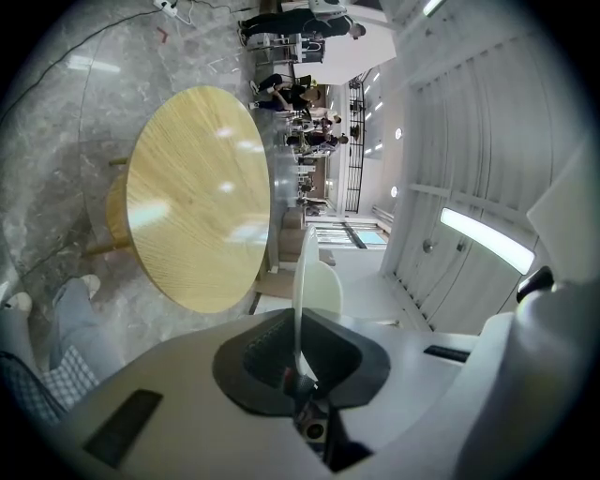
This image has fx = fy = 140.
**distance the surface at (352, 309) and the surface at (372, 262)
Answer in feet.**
About 5.4 ft.

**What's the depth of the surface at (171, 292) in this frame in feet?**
About 0.6 ft.

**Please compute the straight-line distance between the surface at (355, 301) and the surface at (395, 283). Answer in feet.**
About 3.2 ft.

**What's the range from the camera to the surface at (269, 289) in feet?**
About 8.1 ft.

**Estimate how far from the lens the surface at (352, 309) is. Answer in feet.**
About 7.0 ft.

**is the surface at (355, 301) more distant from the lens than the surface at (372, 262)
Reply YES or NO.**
NO.

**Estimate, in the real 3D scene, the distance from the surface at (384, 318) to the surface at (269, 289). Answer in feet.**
About 6.7 ft.

